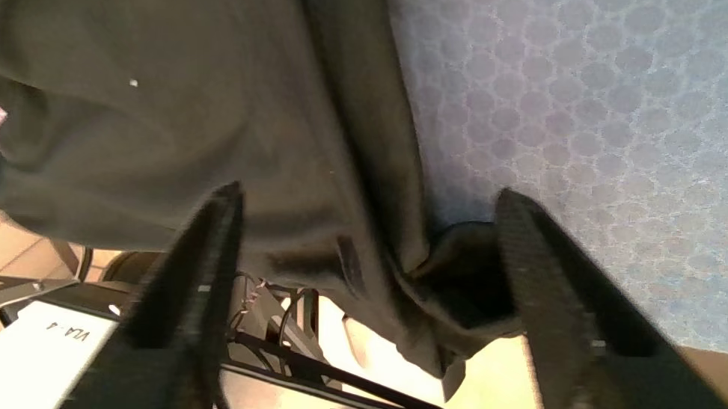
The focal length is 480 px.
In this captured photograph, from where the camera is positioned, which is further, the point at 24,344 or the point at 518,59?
the point at 24,344

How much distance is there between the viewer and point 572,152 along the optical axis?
0.435ft

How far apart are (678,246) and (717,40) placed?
5.7 centimetres

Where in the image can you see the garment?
(188, 80)

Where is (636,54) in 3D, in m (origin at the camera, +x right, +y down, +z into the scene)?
(0.060, -0.033, 0.111)

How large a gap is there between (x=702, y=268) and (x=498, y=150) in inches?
2.46

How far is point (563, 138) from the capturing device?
0.430ft

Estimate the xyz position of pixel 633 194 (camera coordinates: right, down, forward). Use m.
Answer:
(0.071, -0.003, 0.132)

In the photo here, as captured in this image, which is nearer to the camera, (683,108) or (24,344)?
(683,108)

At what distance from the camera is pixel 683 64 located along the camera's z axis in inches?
4.25

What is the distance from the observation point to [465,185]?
0.145 metres

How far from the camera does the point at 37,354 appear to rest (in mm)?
408

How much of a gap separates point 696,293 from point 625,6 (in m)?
0.085

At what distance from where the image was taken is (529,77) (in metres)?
0.124

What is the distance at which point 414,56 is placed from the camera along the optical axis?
13.2 centimetres

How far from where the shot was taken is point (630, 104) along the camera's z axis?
4.64 inches

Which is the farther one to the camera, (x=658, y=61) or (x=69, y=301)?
(x=69, y=301)
